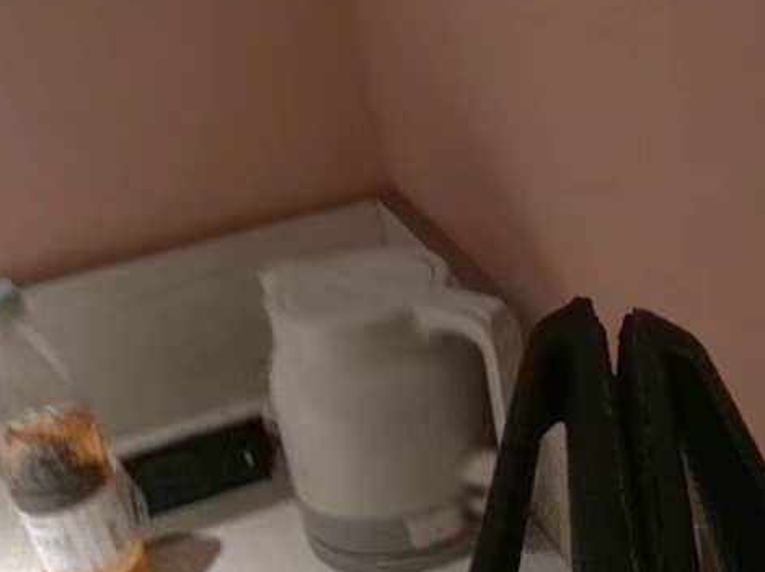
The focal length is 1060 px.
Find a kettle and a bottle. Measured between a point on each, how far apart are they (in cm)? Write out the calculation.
Kettle: at (392, 341), depth ≈ 62.7 cm
Bottle: at (72, 501), depth ≈ 65.2 cm
Offset in the image plane ≈ 22.5 cm
Depth offset = 65.2 − 62.7 = 2.5 cm
Distance = √(offset in the image plane² + depth offset²) = √(22.5² + 2.5²) = 22.6 cm
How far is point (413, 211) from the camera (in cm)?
84.9
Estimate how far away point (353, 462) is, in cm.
66.0
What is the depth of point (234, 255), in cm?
86.5
